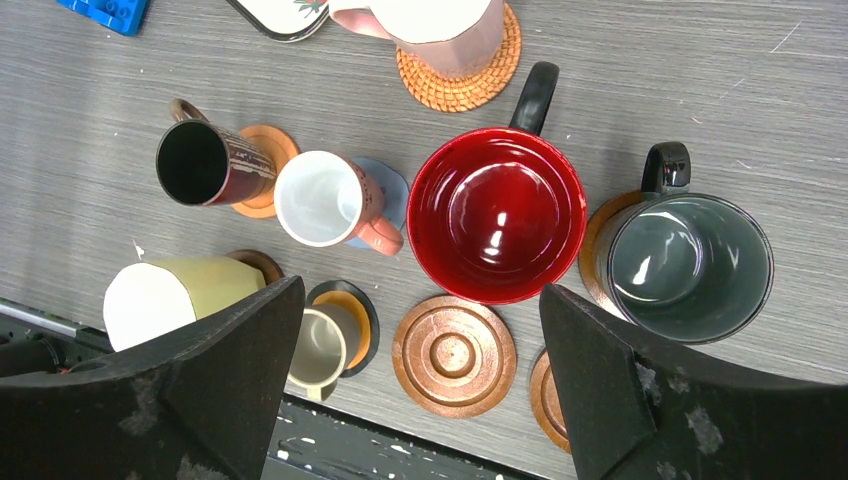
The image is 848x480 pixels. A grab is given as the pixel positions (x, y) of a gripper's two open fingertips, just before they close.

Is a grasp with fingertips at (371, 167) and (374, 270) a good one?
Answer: No

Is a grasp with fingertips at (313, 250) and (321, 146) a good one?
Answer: Yes

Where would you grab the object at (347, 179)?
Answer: [[341, 258], [356, 145]]

